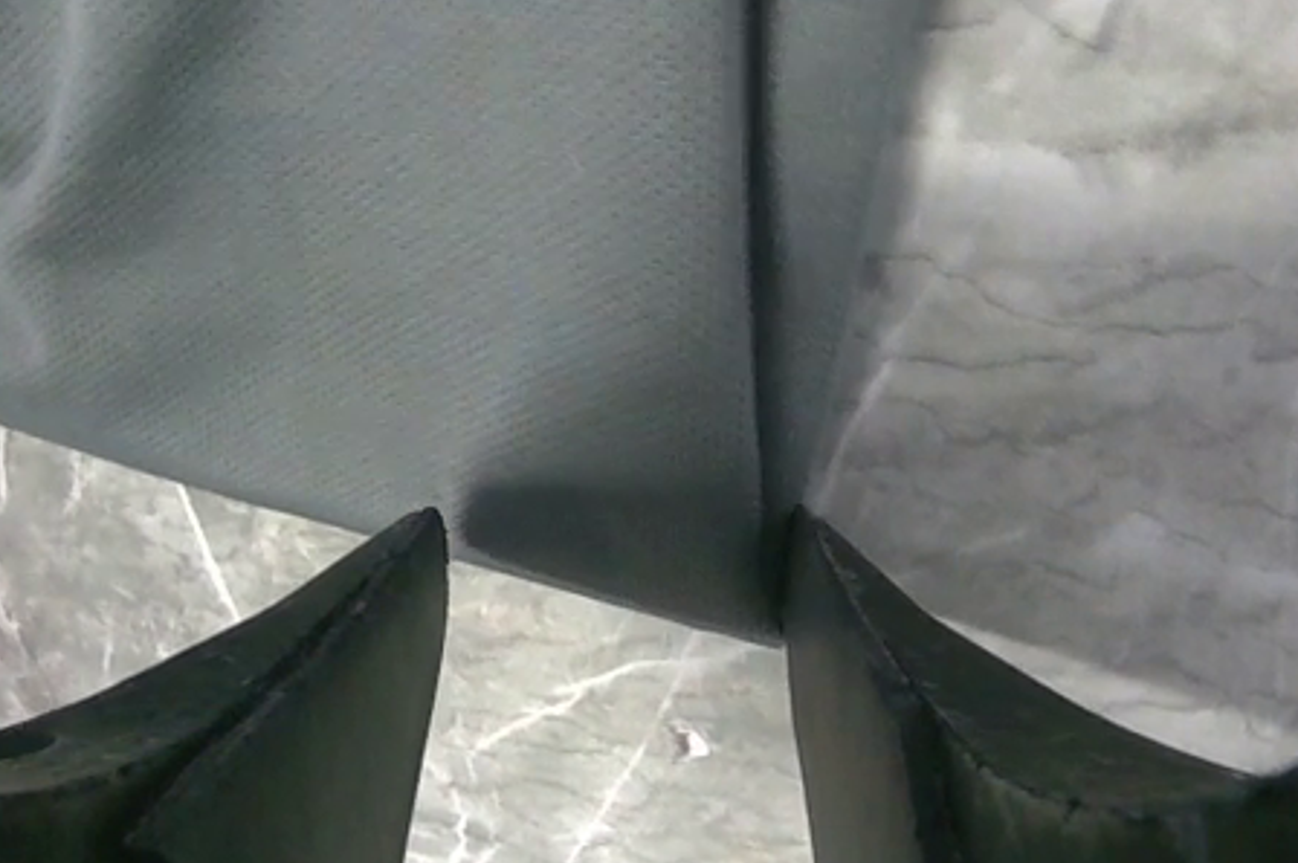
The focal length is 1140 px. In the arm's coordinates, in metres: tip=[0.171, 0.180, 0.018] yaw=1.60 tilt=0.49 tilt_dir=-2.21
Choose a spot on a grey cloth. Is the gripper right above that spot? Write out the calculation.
Grey cloth: at (296, 111)
Where the gripper would land: (618, 533)
Error right in the picture ≈ -0.041 m
Error up in the picture ≈ 0.052 m
Picture right, in the arm's axes = (cos(yaw), sin(yaw)) = (cos(1.60), sin(1.60)) = (-0.029, 1.000)
Picture up, in the arm's axes = (-sin(yaw), cos(yaw)) = (-1.000, -0.029)
Move = error right × picture right + error up × picture up = -0.041 × (-0.029, 1.000) + 0.052 × (-1.000, -0.029) = (-0.051, -0.043) m
New position = tip + move = (0.171, 0.180) + (-0.051, -0.043) = (0.120, 0.137) m
Distance to move = √((-0.051)² + (-0.043)²) = 0.067 m
Lined up (within 0.02 m)? 0.067 ≥ 0.02, so no
